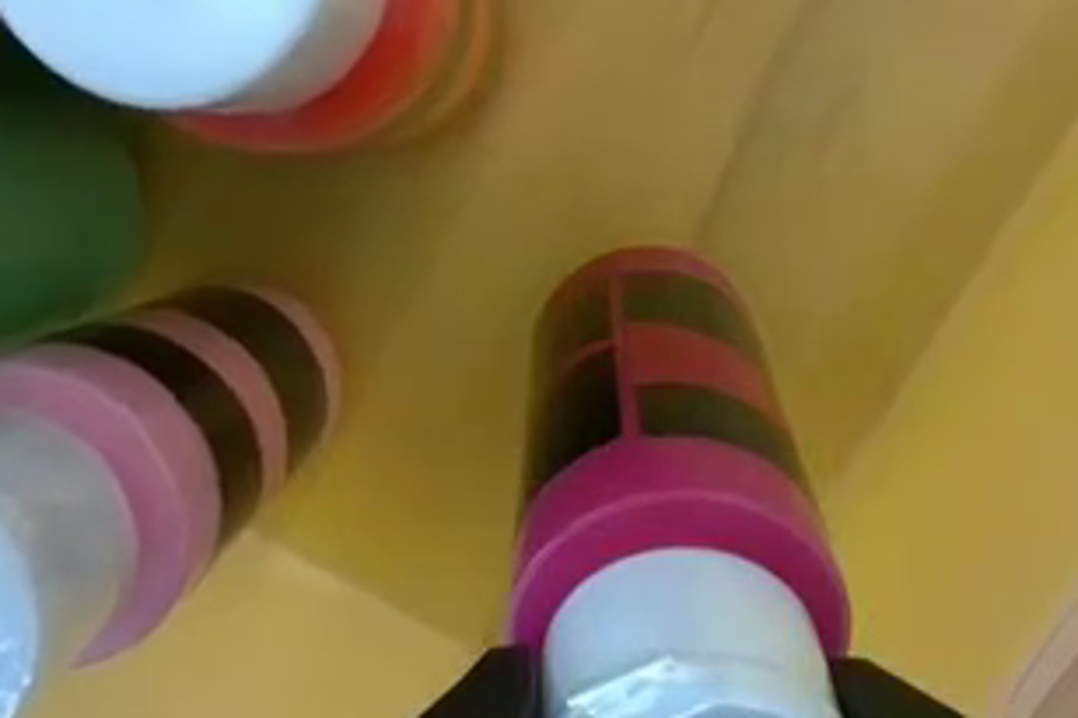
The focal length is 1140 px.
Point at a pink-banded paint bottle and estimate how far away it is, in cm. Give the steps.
Position in the image: (680, 593)
Opposite edges: (513, 609), (841, 580)
Span in the image = √((841 - 513)² + (609 - 580)²) = 329 px
Real span ≈ 3.0 cm
Depth = focal length × real span / span in the image = 1140 × 3.0 / 329 = 10.4 cm
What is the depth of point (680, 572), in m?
0.098
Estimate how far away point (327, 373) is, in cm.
17.8
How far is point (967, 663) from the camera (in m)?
0.203
